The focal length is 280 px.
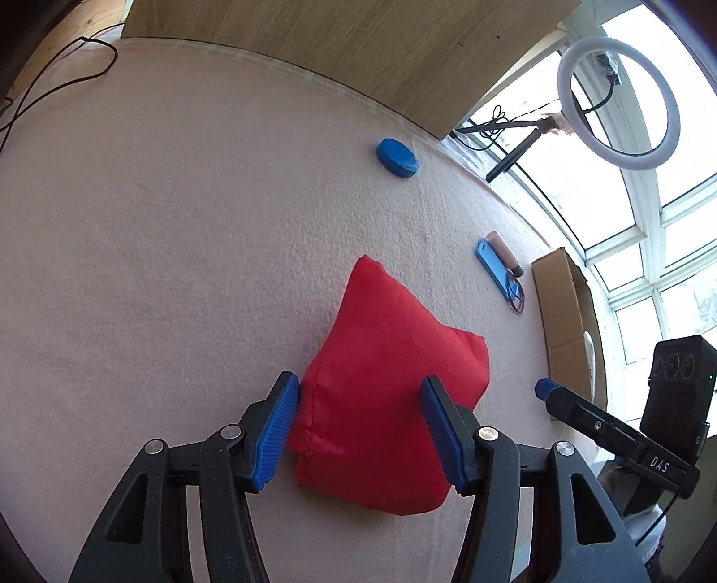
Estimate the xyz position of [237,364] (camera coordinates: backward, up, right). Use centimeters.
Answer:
(-11.6, -2.7, -5.6)

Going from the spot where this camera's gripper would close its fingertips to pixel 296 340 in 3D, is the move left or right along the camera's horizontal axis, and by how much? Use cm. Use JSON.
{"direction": "left", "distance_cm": 3.2}

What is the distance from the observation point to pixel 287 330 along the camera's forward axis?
0.135m

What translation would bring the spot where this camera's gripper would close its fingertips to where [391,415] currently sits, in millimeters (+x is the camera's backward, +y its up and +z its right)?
(19, -12, 14)

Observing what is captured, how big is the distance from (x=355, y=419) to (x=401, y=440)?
0.023 m

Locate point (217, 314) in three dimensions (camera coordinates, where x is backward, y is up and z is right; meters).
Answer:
(-0.118, -0.004, -0.067)

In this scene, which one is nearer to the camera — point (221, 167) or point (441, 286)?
point (221, 167)

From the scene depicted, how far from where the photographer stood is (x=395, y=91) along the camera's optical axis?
0.968ft

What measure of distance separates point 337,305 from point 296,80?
26.3cm

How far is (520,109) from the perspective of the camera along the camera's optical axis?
1.232ft

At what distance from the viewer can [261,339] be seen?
0.414 feet

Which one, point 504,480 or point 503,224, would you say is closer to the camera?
point 504,480

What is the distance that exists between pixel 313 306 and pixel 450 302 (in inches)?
4.72

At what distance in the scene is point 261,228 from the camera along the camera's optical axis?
146 mm

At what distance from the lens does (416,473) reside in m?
0.109

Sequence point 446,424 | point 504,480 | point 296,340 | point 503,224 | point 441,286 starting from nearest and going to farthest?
point 504,480
point 446,424
point 296,340
point 441,286
point 503,224

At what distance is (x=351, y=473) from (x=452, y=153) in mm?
428

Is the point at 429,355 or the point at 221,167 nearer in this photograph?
the point at 429,355

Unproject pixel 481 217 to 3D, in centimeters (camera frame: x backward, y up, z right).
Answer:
(-31.9, 11.3, 15.7)

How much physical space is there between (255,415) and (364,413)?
0.046 metres

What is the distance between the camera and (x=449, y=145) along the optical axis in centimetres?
37.1

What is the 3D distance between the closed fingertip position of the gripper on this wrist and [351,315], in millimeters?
32

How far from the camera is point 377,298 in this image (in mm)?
123

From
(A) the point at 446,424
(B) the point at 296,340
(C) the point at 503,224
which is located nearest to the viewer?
(A) the point at 446,424

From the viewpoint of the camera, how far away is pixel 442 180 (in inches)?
11.60

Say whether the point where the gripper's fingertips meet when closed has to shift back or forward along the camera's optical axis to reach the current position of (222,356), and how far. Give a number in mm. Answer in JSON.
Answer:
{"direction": "back", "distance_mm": 18}

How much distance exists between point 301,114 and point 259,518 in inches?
11.57
